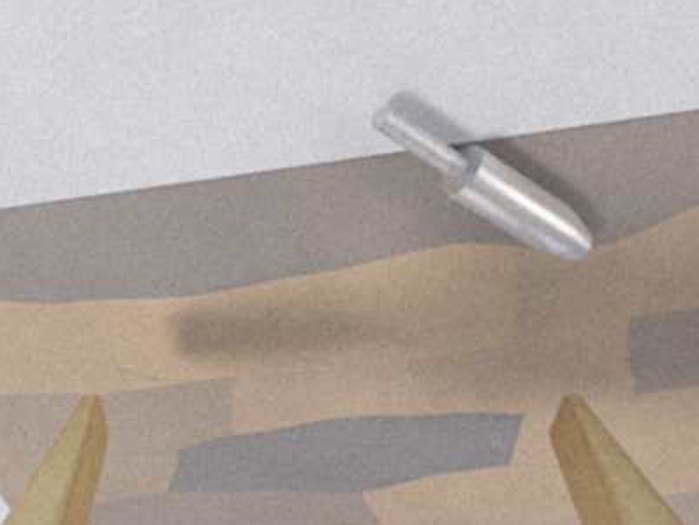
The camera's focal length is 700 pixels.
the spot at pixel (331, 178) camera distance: 122 mm.
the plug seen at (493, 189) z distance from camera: 115 mm.
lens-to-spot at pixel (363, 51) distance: 108 mm.
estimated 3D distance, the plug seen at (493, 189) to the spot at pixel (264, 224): 41 mm.
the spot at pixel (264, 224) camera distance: 127 mm.
